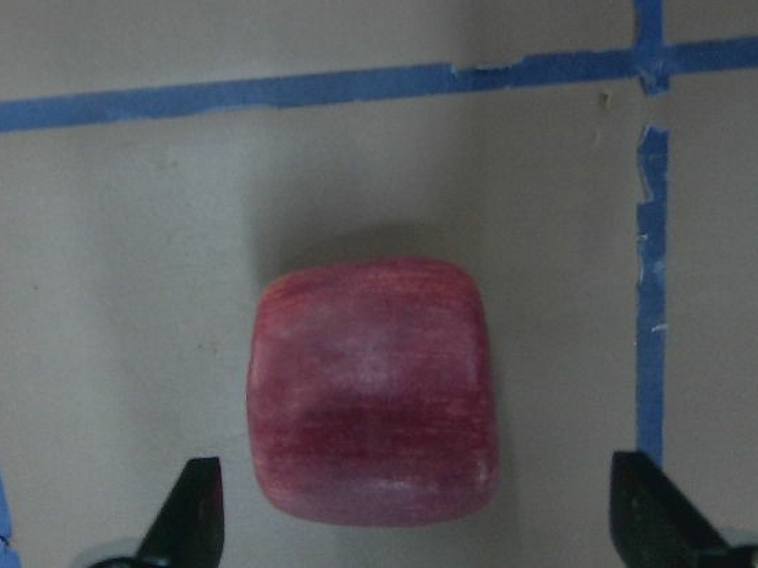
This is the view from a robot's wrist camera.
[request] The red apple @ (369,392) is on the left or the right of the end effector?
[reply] left
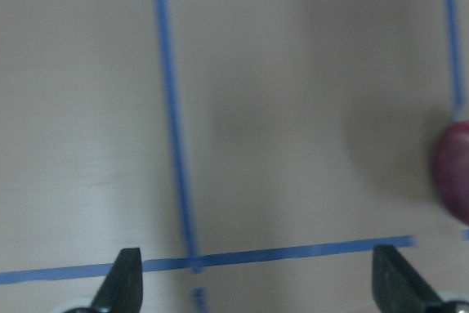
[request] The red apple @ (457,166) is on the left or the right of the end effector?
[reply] right
